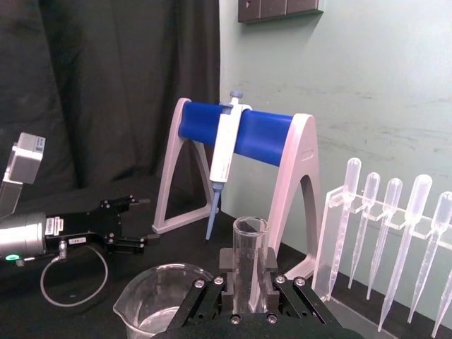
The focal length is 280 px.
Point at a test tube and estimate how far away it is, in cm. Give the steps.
Pixel: (250, 241)
Opposite edges: (233, 265), (266, 265)
Apparent size = 266 - 233 = 33 px
Physical size ~ 1.7 cm
Distance from the camera = focal length * physical size / apparent size = 280 * 1.7 / 33 = 14.4 cm
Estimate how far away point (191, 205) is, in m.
0.716
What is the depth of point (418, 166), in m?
0.616
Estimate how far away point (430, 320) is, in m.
0.394
